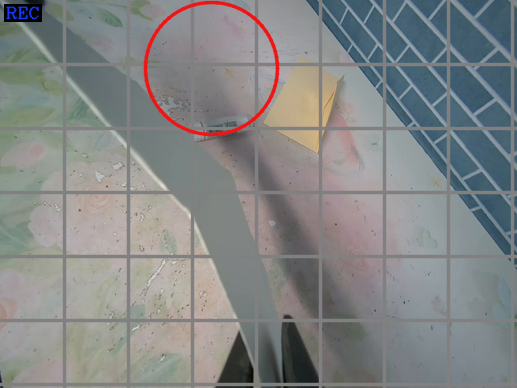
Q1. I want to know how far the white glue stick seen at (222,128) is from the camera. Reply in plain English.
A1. The white glue stick seen at (222,128) sits about 34.5 cm away.

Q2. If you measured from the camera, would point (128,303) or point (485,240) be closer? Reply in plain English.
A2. That's point (128,303).

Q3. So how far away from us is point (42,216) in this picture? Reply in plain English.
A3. Estimated at 26.0 cm.

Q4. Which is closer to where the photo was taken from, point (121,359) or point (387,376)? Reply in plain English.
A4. I'd say point (121,359).

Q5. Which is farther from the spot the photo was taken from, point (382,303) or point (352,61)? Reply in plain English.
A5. It would be point (352,61).

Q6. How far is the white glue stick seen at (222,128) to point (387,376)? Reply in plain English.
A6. Roughly 39.6 cm in a straight line.

